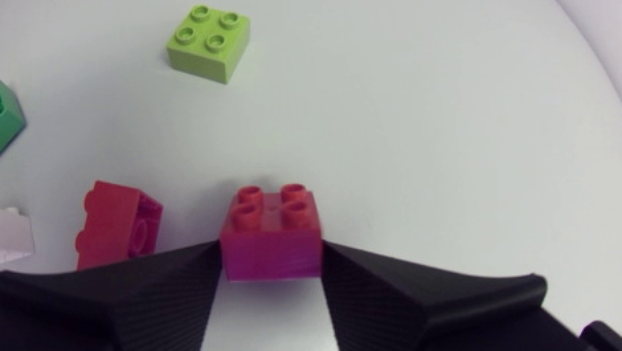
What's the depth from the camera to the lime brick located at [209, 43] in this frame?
In this image, the depth of the lime brick located at [209, 43] is roughly 12 cm.
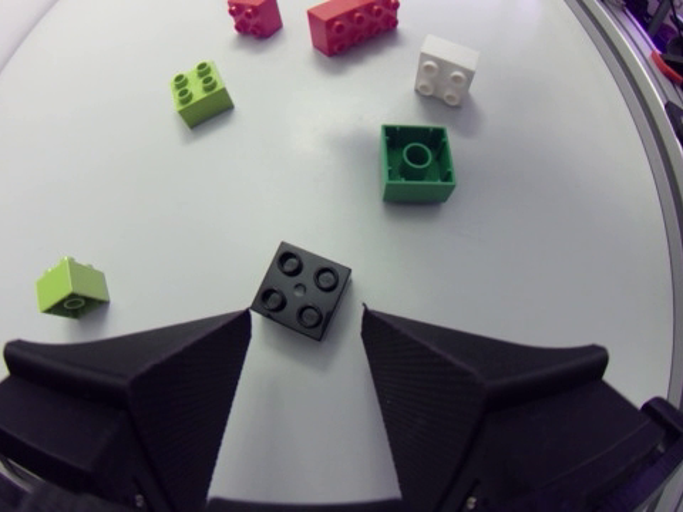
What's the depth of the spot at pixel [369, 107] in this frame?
In this image, the depth of the spot at pixel [369, 107] is roughly 17 cm.
